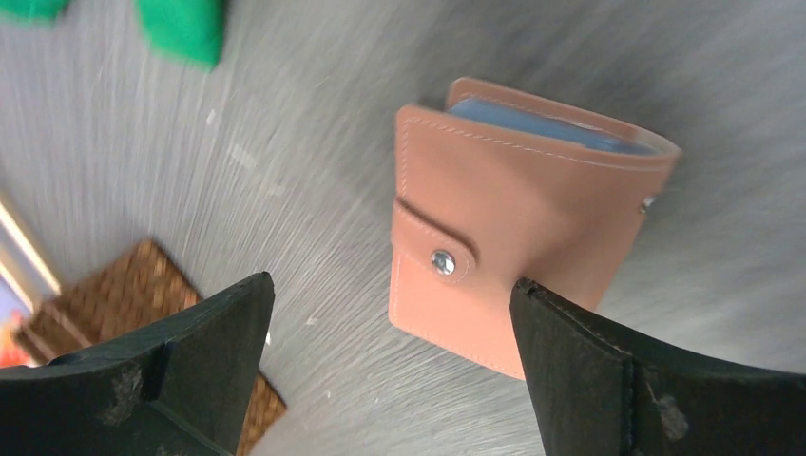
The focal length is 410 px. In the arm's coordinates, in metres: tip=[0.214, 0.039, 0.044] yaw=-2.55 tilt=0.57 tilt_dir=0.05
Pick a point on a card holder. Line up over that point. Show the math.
Card holder: pixel (522, 203)
Going straight down, the gripper lands at: (408, 261)
Error right in the picture ≈ 0.038 m
Error up in the picture ≈ 0.036 m
Picture right, in the arm's axes = (cos(yaw), sin(yaw)) = (cos(-2.55), sin(-2.55)) = (-0.830, -0.558)
Picture up, in the arm's axes = (-sin(yaw), cos(yaw)) = (0.558, -0.830)
Move = error right * picture right + error up * picture up = 0.038 * (-0.830, -0.558) + 0.036 * (0.558, -0.830) = (-0.011, -0.051) m
Target = tip + move = (0.214, 0.039) + (-0.011, -0.051) = (0.203, -0.012) m
Length of the move = sqrt((-0.011)^2 + (-0.051)^2) = 0.052 m
Lined up already (within 0.02 m)? 0.052 >= 0.02, so no
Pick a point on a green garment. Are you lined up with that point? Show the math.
Green garment: pixel (182, 23)
Going straight down, the gripper lands at: (408, 261)
Error right in the picture ≈ -0.105 m
Error up in the picture ≈ 0.077 m
Picture right, in the arm's axes = (cos(yaw), sin(yaw)) = (cos(-2.55), sin(-2.55)) = (-0.830, -0.558)
Picture up, in the arm's axes = (-sin(yaw), cos(yaw)) = (0.558, -0.830)
Move = error right * picture right + error up * picture up = -0.105 * (-0.830, -0.558) + 0.077 * (0.558, -0.830) = (0.130, -0.005) m
Target = tip + move = (0.214, 0.039) + (0.130, -0.005) = (0.344, 0.034) m
Length of the move = sqrt(0.130^2 + (-0.005)^2) = 0.130 m
Lined up (within 0.02 m)? 0.130 >= 0.02, so no
